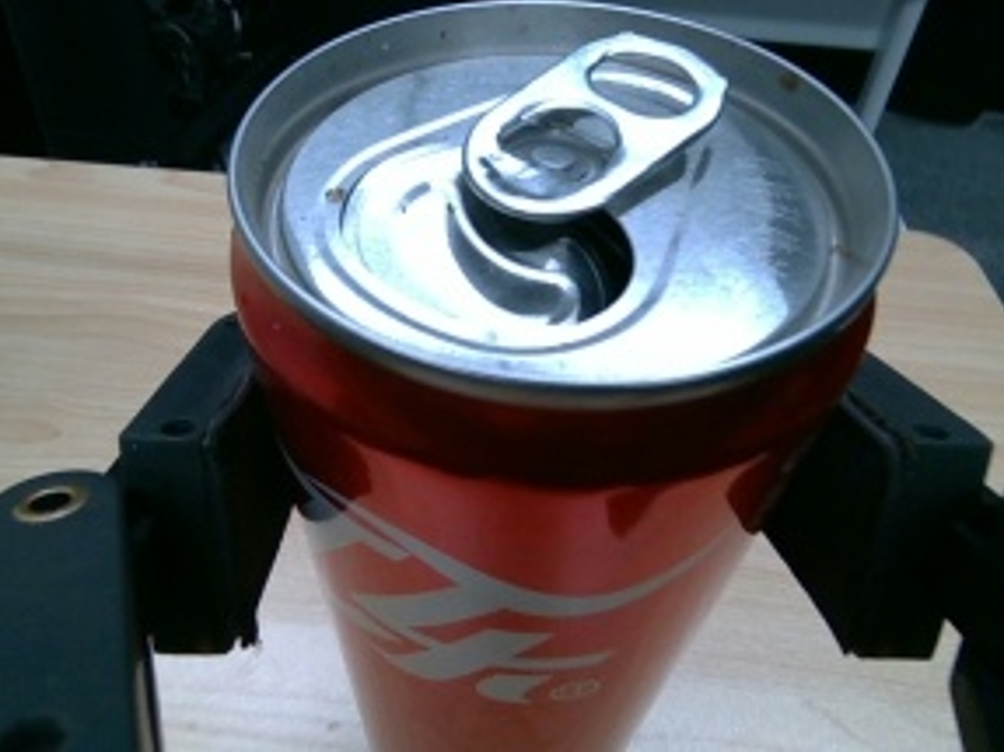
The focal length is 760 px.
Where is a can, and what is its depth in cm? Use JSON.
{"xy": [564, 211], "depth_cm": 7.5}
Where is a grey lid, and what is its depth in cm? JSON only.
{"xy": [519, 274], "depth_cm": 7.3}
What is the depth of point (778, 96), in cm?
8.8
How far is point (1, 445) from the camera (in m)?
0.26
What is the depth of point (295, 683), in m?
0.20
